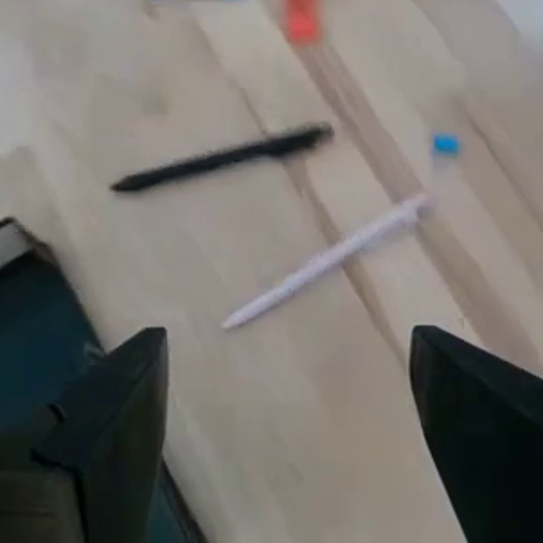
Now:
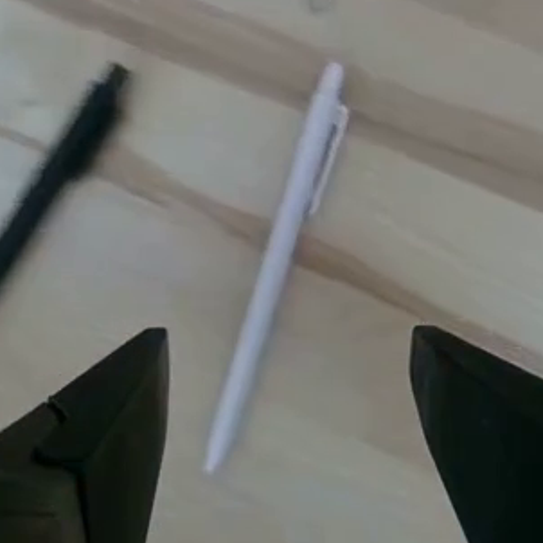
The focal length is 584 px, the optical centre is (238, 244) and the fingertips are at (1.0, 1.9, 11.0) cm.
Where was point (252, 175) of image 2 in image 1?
[350, 213]
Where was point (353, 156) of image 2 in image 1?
[404, 240]
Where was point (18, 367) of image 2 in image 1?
[172, 222]
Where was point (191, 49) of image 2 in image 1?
[366, 144]
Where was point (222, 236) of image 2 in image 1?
[314, 226]
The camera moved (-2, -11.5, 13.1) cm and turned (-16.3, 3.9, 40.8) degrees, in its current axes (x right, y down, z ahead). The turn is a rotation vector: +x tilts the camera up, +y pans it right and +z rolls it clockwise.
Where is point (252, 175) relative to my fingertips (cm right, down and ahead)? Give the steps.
In image 1: (350, 213)
Lens distortion: small
With the camera's turn undone = (350, 213) rotated by (16.3, -3.9, -40.8) degrees = (209, -4)
Shift in y = -4 − 175 = -179 px
Pixels from centre = -4 − 244 = -248 px
Depth = (focal length × move down − pixels from centre × move ahead) ÷ shift = (584 × (-11.5) − (-248) × 13.1) ÷ (-179) = (-6716 − (-3248.8)) ÷ (-179) = -3467.2 ÷ (-179) = 19.4 cm
Right of the camera = (x − centre x) × depth ÷ focal length = (252 − 238) × 19.4 ÷ 584 = 0.5 cm
Down from the camera = (y − centre y) × depth ÷ focal length = (175 − 244) × 19.4 ÷ 584 = -2.3 cm
Offset = (right, down, depth) − fingertips = (0.5, -2.3, 19.4) − (1.0, 1.9, 11.0) = (-0.5, -4.2, 8.4) cm
Would closing now pinch that exact spot? no
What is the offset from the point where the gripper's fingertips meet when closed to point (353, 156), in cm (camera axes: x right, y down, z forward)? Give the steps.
In image 1: (404, 240)
Lens distortion: small
With the camera's turn undone = (404, 240) rotated by (16.3, -3.9, -40.8) degrees = (271, -18)
Shift in y = -18 − 156 = -174 px
Pixels from centre = -18 − 244 = -262 px
Depth = (focal length × move down − pixels from centre × move ahead) ÷ shift = (584 × (-11.5) − (-262) × 13.1) ÷ (-174) = (-6716 − (-3432.2)) ÷ (-174) = -3283.8 ÷ (-174) = 18.9 cm
Right of the camera = (x − centre x) × depth ÷ focal length = (353 − 238) × 18.9 ÷ 584 = 3.7 cm
Down from the camera = (y − centre y) × depth ÷ focal length = (156 − 244) × 18.9 ÷ 584 = -2.8 cm
Offset = (right, down, depth) − fingertips = (3.7, -2.8, 18.9) − (1.0, 1.9, 11.0) = (2.7, -4.7, 7.9) cm
Would closing now pinch that exact spot? no
